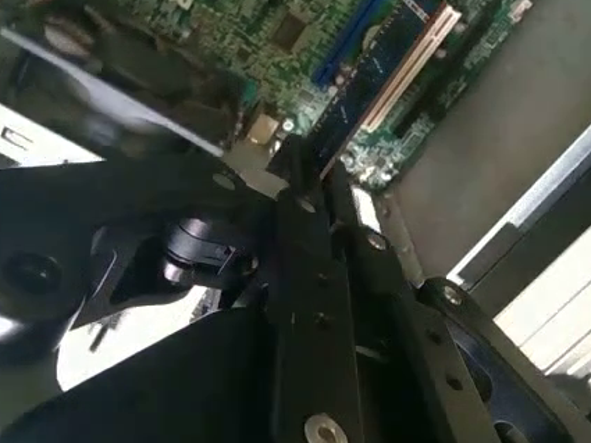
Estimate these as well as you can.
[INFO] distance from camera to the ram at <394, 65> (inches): 5
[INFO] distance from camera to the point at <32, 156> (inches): 7
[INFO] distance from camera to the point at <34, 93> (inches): 8
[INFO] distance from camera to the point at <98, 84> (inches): 8
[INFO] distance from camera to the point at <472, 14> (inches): 13
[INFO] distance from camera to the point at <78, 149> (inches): 7
